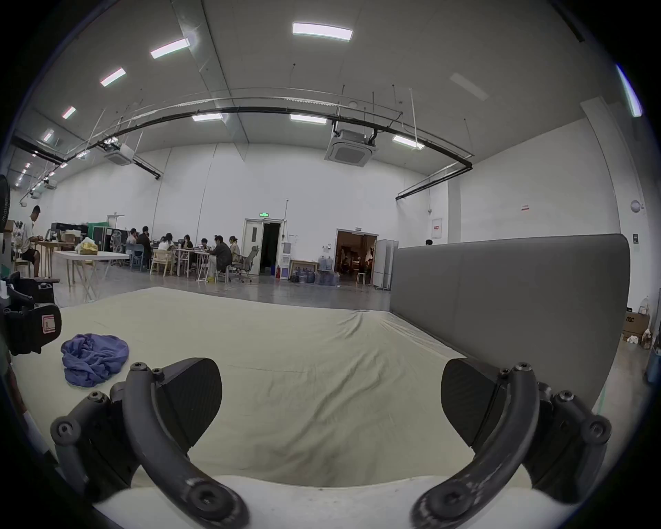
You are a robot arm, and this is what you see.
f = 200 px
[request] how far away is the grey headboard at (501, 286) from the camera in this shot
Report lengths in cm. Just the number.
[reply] 53.5
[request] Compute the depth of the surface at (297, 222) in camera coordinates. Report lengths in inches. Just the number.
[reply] 279.6
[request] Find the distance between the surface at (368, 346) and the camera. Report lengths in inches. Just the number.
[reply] 31.3
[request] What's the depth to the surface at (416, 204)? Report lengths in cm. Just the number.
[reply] 793.1
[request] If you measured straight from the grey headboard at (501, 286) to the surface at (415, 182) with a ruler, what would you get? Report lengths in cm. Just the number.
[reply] 883.4
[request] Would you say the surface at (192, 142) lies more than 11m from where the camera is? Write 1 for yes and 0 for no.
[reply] 0
